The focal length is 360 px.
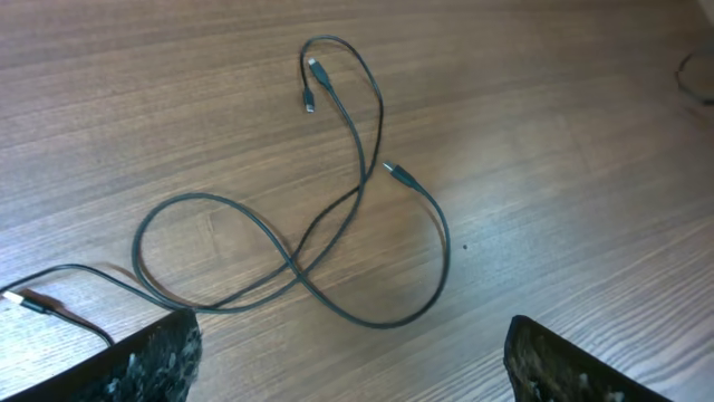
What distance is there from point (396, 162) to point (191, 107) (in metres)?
0.219

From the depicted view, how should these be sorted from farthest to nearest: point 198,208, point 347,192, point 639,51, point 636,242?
point 639,51, point 636,242, point 347,192, point 198,208

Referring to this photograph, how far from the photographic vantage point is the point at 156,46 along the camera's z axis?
36.0 centimetres

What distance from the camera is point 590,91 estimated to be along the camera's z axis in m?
0.536

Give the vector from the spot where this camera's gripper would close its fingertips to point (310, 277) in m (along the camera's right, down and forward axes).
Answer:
(-0.044, 0.038, 0.249)

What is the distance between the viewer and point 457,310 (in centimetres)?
37.9

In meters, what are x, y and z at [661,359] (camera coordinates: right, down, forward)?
(0.373, 0.193, 0.440)

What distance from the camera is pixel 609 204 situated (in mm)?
484

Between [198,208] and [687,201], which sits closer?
[198,208]

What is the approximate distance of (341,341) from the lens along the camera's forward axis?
0.337 m

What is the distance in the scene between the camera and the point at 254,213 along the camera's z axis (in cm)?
34.5

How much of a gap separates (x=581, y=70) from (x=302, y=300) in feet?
1.734

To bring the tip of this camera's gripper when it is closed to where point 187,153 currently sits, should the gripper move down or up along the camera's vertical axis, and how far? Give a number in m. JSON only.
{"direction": "up", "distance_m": 0.080}

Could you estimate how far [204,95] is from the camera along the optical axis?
361 millimetres

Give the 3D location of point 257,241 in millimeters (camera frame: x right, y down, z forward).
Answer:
(-94, 37, 339)

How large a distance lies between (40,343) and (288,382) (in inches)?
7.55

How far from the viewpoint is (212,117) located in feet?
1.174

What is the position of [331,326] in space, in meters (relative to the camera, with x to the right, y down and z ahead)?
(-0.024, 0.116, 0.338)

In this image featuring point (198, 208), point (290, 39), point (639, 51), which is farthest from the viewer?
point (639, 51)

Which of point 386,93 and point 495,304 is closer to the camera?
point 495,304

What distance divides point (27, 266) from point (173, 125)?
6.38 inches

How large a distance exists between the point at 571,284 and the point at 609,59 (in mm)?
383

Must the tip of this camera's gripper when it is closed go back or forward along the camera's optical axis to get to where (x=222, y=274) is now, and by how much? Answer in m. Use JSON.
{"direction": "forward", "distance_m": 0.227}

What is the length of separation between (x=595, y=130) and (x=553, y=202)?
0.152 metres

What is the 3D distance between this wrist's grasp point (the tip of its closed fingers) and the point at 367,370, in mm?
271

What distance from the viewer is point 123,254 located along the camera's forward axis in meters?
0.304
